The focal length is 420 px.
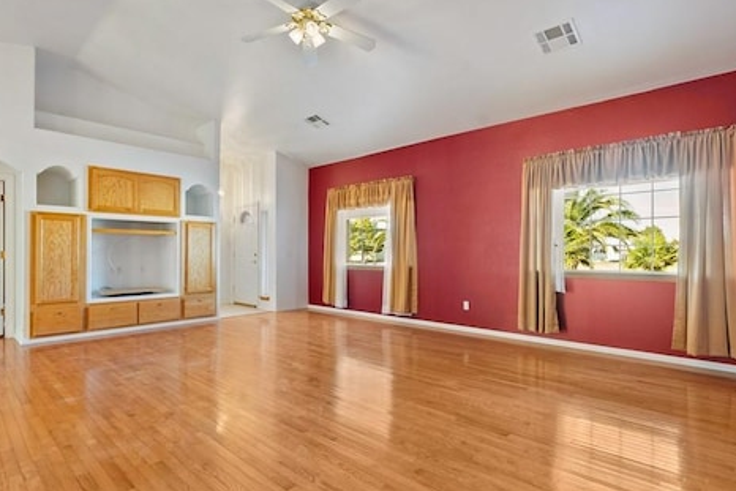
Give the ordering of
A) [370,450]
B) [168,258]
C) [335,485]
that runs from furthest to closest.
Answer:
[168,258] > [370,450] > [335,485]

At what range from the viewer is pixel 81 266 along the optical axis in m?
5.33

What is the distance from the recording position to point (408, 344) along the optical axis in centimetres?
501

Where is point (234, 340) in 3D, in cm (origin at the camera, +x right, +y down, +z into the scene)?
(-169, 120, 523)

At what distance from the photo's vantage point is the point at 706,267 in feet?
12.4

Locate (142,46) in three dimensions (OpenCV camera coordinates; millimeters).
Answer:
(-2656, -2341, 4952)

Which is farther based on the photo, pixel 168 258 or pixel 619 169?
pixel 168 258

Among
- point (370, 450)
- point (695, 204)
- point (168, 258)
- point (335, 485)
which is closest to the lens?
point (335, 485)

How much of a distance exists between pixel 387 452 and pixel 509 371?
1988mm

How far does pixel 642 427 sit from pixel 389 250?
4.25 metres

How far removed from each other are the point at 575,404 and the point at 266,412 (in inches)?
87.8

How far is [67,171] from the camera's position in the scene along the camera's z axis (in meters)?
5.36

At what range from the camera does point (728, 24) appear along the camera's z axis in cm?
332

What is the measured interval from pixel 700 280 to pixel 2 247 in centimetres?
785

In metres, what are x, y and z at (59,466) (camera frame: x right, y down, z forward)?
(-1.58, 1.13, 2.11)

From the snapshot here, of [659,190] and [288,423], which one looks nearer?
[288,423]

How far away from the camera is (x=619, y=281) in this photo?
4382 mm

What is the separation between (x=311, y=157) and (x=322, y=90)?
2.36 metres

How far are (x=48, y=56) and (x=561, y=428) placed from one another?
6.92m

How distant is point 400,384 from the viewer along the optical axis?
3513 mm

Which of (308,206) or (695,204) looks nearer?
(695,204)

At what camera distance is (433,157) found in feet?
20.2

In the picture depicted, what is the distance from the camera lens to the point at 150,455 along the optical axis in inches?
87.9
